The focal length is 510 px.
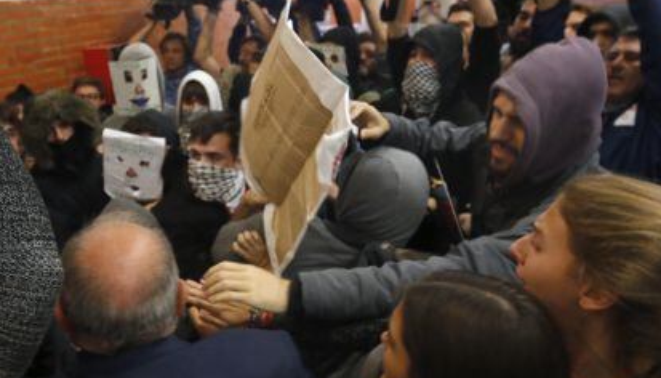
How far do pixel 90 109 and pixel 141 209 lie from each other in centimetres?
102

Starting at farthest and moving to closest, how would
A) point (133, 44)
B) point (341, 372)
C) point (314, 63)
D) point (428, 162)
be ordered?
1. point (133, 44)
2. point (428, 162)
3. point (341, 372)
4. point (314, 63)

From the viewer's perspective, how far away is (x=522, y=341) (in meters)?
0.96

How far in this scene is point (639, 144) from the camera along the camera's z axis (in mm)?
2546

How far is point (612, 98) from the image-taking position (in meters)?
3.06

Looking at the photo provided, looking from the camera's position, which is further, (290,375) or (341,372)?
(341,372)

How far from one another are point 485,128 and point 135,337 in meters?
1.90

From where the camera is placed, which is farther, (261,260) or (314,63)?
(261,260)

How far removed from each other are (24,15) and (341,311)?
4.06 meters

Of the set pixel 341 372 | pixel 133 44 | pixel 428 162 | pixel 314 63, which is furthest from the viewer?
pixel 133 44

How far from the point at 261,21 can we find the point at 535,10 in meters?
1.80

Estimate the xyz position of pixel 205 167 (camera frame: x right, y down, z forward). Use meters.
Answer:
(-0.54, -0.09, 2.11)

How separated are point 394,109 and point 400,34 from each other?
458 mm

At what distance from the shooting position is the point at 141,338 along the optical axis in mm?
1050

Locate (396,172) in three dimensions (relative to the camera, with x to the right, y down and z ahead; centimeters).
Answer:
(17, -5, 157)

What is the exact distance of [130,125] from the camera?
2.44 metres

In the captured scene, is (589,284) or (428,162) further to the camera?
(428,162)

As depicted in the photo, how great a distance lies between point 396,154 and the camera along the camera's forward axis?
63.7 inches

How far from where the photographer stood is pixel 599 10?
3.70 metres

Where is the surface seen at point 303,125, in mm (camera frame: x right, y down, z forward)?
(-69, -138, 1127)

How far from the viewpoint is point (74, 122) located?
8.11ft

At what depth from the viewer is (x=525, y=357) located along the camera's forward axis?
3.13 ft

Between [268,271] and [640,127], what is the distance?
1917 millimetres
